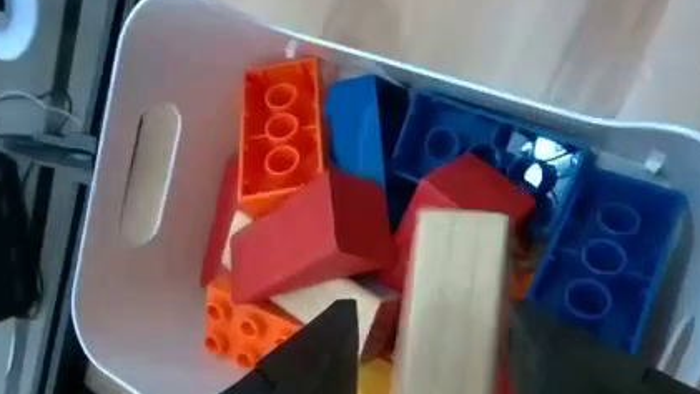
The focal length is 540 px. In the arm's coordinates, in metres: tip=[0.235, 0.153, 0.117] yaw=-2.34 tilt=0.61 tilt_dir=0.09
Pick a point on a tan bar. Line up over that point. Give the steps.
Tan bar: at (443, 351)
Going straight down, the gripper lands at: (476, 311)
Offset right in the picture ≈ -0.007 m
Offset up in the picture ≈ -0.010 m
Picture right, in the arm's axes = (cos(yaw), sin(yaw)) = (cos(-2.34), sin(-2.34)) = (-0.696, -0.718)
Picture up, in the arm's axes = (-sin(yaw), cos(yaw)) = (0.718, -0.696)
Move = offset right × picture right + offset up × picture up = -0.007 × (-0.696, -0.718) + (-0.010) × (0.718, -0.696) = (-0.002, 0.012) m
New position = tip + move = (0.235, 0.153) + (-0.002, 0.012) = (0.233, 0.165) m
Length of the move = √((-0.002)² + 0.012²) = 0.012 m
Lined up before the move (within 0.02 m)? 0.012 < 0.02, so yes
